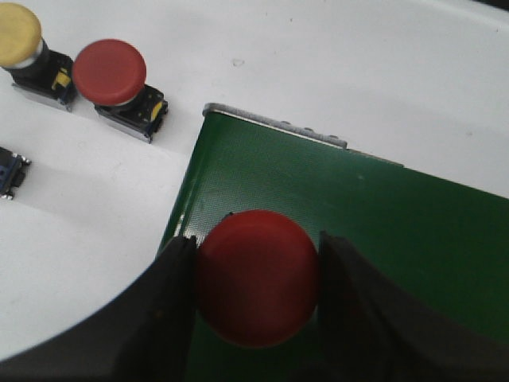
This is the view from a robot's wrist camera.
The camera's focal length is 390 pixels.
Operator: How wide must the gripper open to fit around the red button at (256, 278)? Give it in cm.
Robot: 3.7 cm or so.
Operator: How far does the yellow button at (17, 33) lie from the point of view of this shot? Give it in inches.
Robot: Its depth is about 8.2 in.
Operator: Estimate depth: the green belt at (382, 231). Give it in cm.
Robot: About 20.3 cm from the camera.
